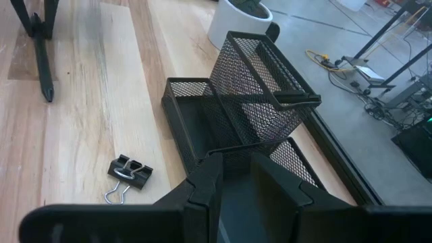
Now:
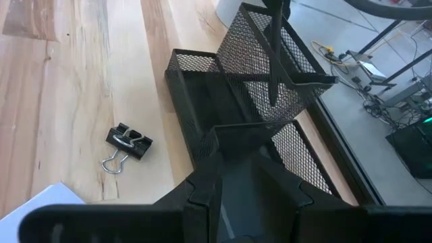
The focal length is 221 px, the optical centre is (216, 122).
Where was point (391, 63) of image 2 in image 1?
[387, 65]
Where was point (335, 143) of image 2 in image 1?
[334, 154]
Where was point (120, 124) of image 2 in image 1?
[121, 156]
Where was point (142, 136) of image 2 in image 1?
[143, 165]
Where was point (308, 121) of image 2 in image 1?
[306, 134]
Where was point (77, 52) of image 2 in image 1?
[77, 89]
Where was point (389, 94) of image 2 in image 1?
[389, 95]
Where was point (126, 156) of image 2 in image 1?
[128, 187]
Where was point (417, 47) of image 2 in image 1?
[411, 48]
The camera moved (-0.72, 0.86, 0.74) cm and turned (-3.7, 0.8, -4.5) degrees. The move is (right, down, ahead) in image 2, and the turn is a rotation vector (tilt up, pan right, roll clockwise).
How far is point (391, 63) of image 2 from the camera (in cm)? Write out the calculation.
Same point in image 1: (387, 65)
Lens distortion: small
Without the rotation = (387, 65) rotated by (3.7, -0.8, 4.5) degrees = (389, 64)
Disparity in x = 389 − 391 = -2 px, too small to triangulate
Estimated depth ≈ 301.1 cm
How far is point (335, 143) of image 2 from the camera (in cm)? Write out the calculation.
Same point in image 1: (334, 154)
Lens distortion: small
Without the rotation = (334, 154) rotated by (3.7, -0.8, 4.5) degrees = (327, 148)
Disparity in x = 327 − 335 = -8 px, too small to triangulate
Estimated depth ≈ 29.9 cm
